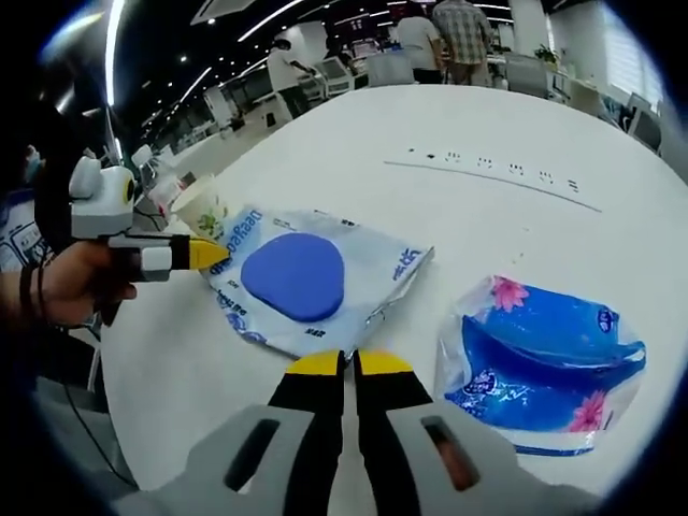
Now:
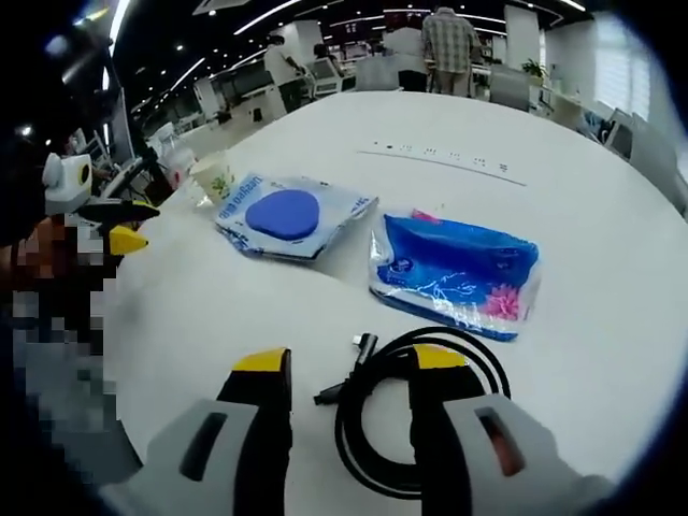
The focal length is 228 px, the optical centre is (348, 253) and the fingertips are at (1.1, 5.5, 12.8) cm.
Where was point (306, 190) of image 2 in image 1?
[323, 235]
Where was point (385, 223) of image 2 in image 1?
[462, 325]
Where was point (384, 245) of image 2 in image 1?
[458, 359]
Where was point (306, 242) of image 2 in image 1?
[331, 333]
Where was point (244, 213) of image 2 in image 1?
[240, 268]
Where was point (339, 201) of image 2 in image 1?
[373, 255]
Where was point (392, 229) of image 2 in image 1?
[471, 332]
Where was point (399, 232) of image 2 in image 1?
[480, 338]
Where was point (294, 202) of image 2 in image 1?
[306, 255]
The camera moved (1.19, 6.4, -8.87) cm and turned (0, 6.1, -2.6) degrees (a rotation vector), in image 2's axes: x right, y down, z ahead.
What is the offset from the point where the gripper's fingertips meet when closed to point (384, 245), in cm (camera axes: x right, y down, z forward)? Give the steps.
In image 1: (458, 359)
Lens distortion: too large to triangulate
Depth by eye ~ 19.0 cm
Right of the camera = (x - centre x) * depth / focal length = (384 - 348) * 19.0 / 228 = 3.0 cm
Down from the camera = (y - centre y) * depth / focal length = (245 - 253) * 19.0 / 228 = -0.7 cm
Offset = (right, down, depth) - fingertips = (3.0, -0.7, 19.0) - (1.1, 5.5, 12.8) = (1.9, -6.2, 6.2) cm
Would the fingertips close on that exact spot? no
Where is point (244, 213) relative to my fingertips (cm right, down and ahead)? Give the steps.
In image 1: (240, 268)
Lens distortion: too large to triangulate
Depth by eye ~ 29.2 cm
Right of the camera ~ -14.5 cm
Down from the camera ~ -5.6 cm
Offset = (right, down, depth) - fingertips = (-14.5, -5.6, 29.2) - (1.1, 5.5, 12.8) = (-15.6, -11.1, 16.4) cm
Would the fingertips close on that exact spot? no
